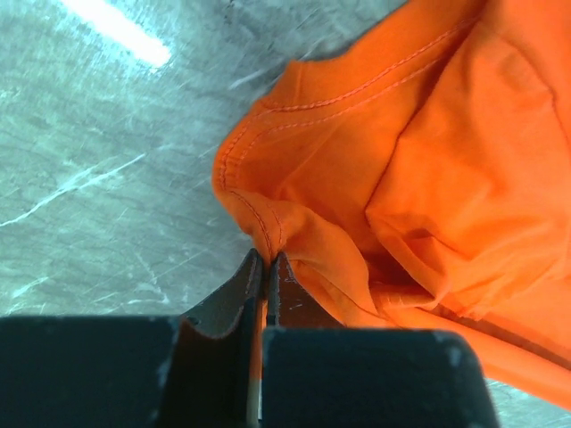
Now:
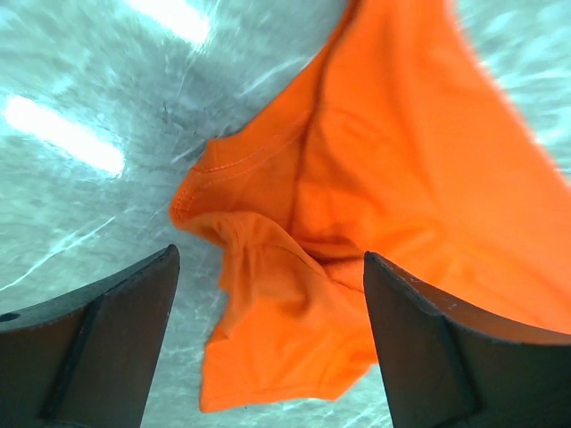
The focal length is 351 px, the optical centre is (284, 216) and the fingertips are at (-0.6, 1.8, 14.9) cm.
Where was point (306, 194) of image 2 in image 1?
[407, 159]
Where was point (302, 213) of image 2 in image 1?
[393, 184]
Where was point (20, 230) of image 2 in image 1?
[18, 156]
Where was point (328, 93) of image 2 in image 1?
[504, 8]
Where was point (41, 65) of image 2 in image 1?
out of view
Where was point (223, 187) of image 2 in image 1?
[298, 137]
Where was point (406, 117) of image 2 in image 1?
out of view
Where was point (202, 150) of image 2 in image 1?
[276, 74]
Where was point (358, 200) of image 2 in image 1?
[475, 176]
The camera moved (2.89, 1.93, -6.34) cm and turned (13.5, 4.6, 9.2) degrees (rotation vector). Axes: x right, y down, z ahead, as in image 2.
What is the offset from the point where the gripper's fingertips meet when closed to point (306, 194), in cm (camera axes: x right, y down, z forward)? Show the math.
Same point in image 1: (407, 159)
Lens distortion: small
Corrected for the turn = (407, 159) rotated by (-13.5, -4.6, -9.2) degrees = (371, 226)
Shift in x = 371 - 306 = 65 px
Pixels from centre = 371 - 284 = 87 px
Depth = (focal length × move right - pixels from centre × move ahead) / shift = (351 × 2.89 - 87 × (-6.34)) / 65 = (1014.39 - (-551.58)) / 65 = 1565.97 / 65 = 24.1 cm
Right of the camera = (x - centre x) × depth / focal length = (306 - 284) × 24.1 / 351 = 1.5 cm
Down from the camera = (y - centre y) × depth / focal length = (194 - 216) × 24.1 / 351 = -1.5 cm
From the fingertips = (right, down, depth) - fingertips = (1.5, -1.5, 24.1) - (-0.6, 1.8, 14.9) = (2.1, -3.3, 9.2) cm
Between the fingers? no
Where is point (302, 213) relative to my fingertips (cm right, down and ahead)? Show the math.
Same point in image 1: (393, 184)
Lens distortion: small
Corrected for the turn = (393, 184) rotated by (-13.5, -4.6, -9.2) degrees = (363, 252)
Shift in x = 363 - 302 = 61 px
Pixels from centre = 363 - 284 = 79 px
Depth = (focal length × move right - pixels from centre × move ahead) / shift = (351 × 2.89 - 79 × (-6.34)) / 61 = (1014.39 - (-500.86)) / 61 = 1515.25 / 61 = 24.8 cm
Right of the camera = (x - centre x) × depth / focal length = (302 - 284) × 24.8 / 351 = 1.3 cm
Down from the camera = (y - centre y) × depth / focal length = (213 - 216) × 24.8 / 351 = -0.2 cm
From the fingertips = (right, down, depth) - fingertips = (1.3, -0.2, 24.8) - (-0.6, 1.8, 14.9) = (1.9, -2.0, 9.9) cm
Between the fingers? no
